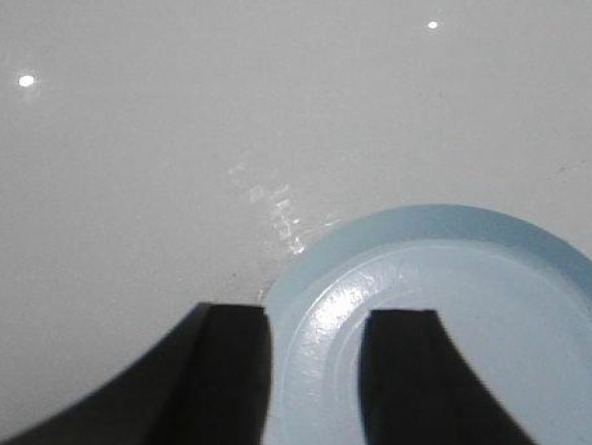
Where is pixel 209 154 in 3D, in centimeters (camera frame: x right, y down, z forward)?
(-5.6, -4.4, 40.8)

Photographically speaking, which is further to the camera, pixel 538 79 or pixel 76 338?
pixel 538 79

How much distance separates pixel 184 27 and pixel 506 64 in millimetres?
246

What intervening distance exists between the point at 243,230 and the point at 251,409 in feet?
0.928

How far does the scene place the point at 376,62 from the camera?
441 millimetres

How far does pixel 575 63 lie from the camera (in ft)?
1.352

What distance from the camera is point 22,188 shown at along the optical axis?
1.356 feet

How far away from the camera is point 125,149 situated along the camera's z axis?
0.422m

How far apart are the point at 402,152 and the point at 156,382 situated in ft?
1.040

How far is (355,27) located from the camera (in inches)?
18.37

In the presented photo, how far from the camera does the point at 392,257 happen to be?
0.343 metres

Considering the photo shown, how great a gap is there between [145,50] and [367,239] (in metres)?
0.247

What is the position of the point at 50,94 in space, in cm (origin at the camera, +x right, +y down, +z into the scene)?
(-17.8, -9.3, 46.7)

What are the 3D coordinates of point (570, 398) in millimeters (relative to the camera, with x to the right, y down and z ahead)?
(125, 80, 287)

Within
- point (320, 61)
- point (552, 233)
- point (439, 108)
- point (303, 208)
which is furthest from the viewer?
point (320, 61)

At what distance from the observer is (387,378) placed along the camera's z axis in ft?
0.304

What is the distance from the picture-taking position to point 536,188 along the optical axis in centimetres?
35.7

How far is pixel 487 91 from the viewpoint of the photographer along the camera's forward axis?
40.8cm

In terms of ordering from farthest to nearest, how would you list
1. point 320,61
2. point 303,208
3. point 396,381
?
point 320,61 > point 303,208 > point 396,381

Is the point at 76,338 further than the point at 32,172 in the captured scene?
No

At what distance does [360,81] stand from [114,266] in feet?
0.664

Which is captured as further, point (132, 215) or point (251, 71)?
point (251, 71)

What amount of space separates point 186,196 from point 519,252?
197mm
